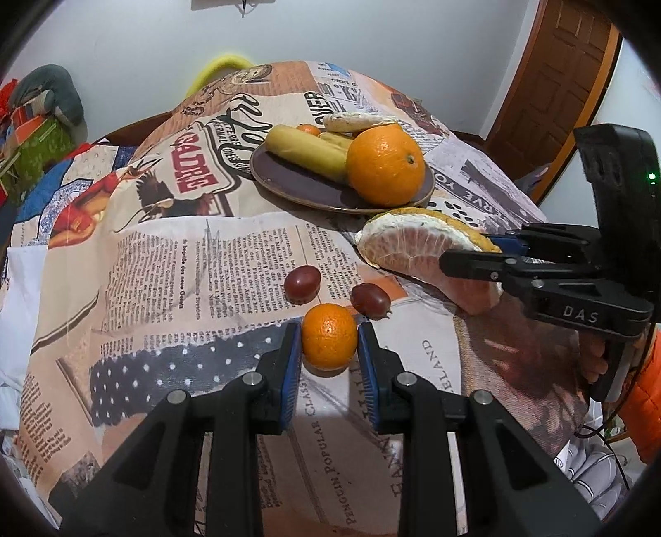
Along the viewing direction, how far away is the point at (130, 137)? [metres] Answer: 0.547 m
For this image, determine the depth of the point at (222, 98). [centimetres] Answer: 40.0 cm
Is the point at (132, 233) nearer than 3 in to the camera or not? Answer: No
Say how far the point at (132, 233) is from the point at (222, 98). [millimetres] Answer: 403 mm
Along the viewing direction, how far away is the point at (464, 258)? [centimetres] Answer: 14.1 cm
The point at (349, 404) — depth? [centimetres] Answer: 11.8 cm
